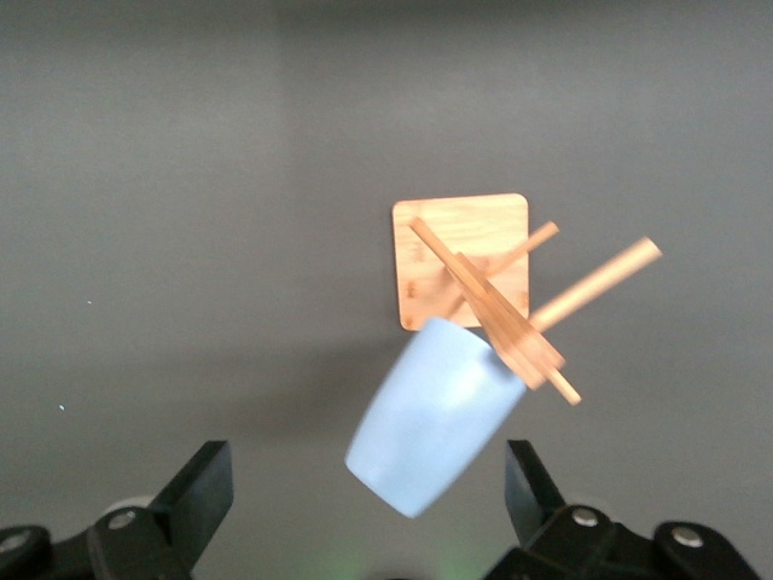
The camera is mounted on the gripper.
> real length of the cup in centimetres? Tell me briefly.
It comes to about 11 cm.
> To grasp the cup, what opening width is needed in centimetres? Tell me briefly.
About 7 cm across.
